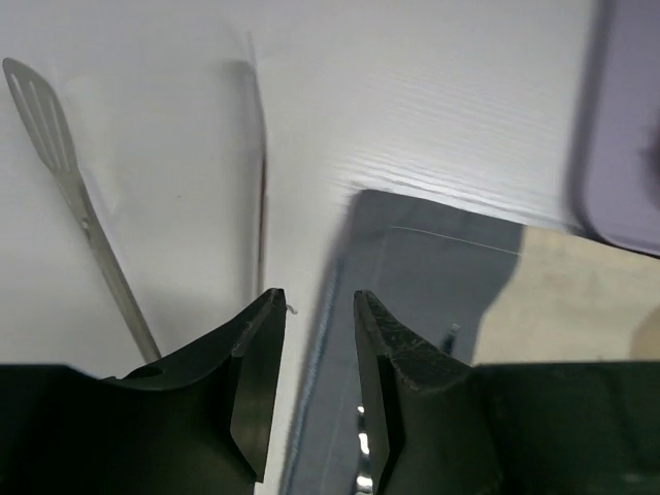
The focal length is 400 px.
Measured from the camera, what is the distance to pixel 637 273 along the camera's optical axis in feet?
0.85

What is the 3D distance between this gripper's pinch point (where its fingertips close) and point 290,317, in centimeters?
9.5

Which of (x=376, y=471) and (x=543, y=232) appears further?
(x=543, y=232)

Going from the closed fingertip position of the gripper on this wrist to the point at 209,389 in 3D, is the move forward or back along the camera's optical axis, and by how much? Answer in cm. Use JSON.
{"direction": "back", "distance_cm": 8.5}

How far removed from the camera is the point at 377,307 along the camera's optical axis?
0.12 m

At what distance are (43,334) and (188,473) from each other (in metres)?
0.21

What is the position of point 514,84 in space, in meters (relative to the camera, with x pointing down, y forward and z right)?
(-0.112, 0.265, 0.120)

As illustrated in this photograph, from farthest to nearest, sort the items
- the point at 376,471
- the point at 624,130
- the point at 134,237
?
the point at 624,130
the point at 134,237
the point at 376,471

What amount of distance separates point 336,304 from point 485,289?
0.09m

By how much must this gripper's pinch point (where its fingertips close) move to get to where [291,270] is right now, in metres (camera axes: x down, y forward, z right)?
(-0.006, 0.091, -0.019)

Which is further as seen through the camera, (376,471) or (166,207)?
(166,207)

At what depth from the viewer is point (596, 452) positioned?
0.096 feet

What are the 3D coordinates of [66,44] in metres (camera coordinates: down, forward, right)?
(-0.118, 0.225, -0.150)

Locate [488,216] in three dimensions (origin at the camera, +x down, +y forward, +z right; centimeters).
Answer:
(-2.3, 24.4, 9.4)

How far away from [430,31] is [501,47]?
50 millimetres

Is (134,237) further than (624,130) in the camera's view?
No

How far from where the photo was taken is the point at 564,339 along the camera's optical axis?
0.27 meters

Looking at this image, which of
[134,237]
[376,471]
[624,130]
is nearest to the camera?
[376,471]

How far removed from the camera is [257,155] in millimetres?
240

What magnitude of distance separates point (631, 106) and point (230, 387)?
32.7 cm

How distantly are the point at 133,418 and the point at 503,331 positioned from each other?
254 mm

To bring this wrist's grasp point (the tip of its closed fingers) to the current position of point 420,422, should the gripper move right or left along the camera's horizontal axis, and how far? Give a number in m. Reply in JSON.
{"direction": "right", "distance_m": 0.017}

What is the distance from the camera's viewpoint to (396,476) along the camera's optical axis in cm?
7.3

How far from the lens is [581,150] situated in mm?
271

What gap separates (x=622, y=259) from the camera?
256 mm

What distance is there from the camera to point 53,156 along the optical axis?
22.3 cm

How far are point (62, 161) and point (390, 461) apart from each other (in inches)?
9.47
